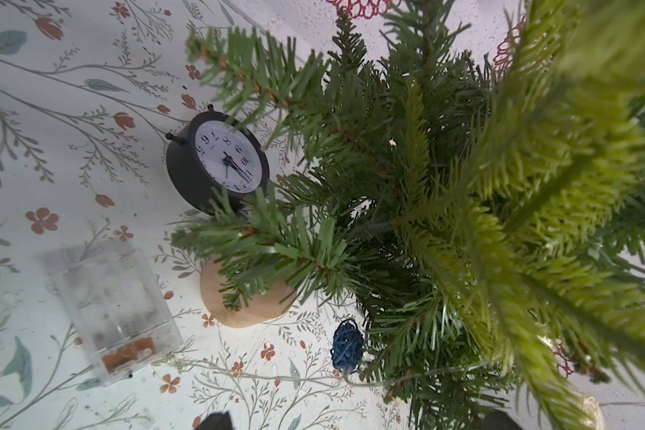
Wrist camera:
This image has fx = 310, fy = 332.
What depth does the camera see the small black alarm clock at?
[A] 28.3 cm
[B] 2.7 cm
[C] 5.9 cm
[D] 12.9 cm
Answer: A
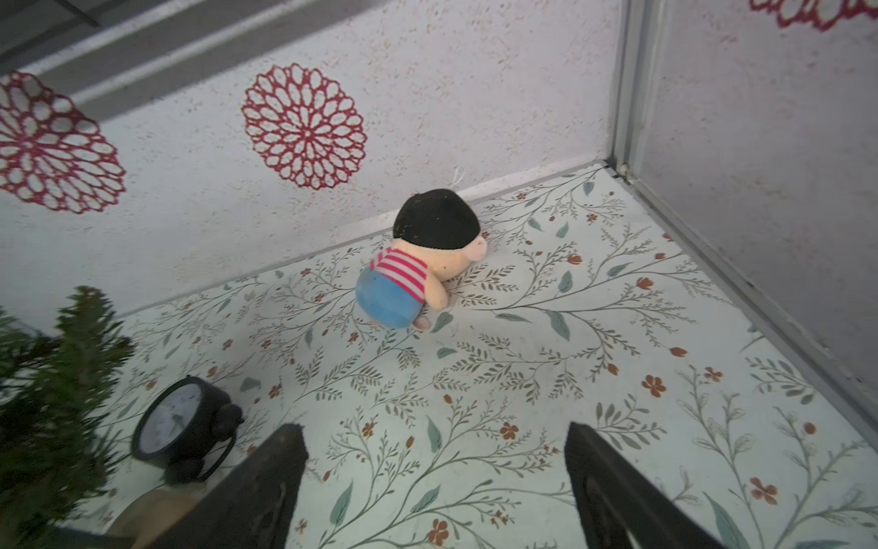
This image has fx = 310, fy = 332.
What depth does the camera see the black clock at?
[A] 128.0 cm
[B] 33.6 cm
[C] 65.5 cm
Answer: B
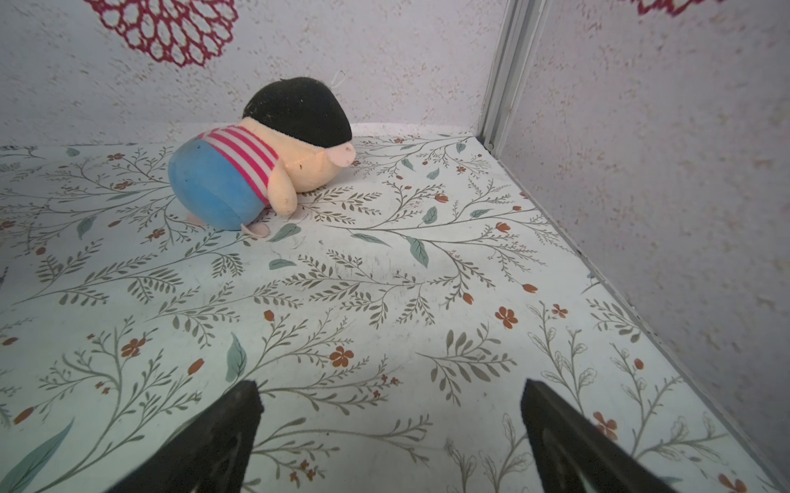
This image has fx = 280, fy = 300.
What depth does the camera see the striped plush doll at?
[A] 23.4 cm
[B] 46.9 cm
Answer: A
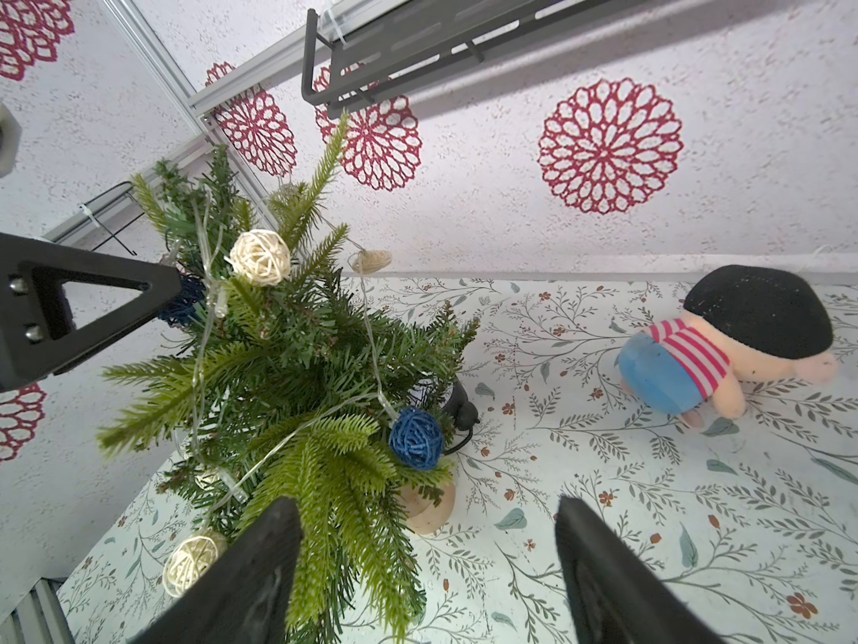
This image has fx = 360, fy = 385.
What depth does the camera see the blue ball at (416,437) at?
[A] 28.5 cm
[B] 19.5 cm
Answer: B
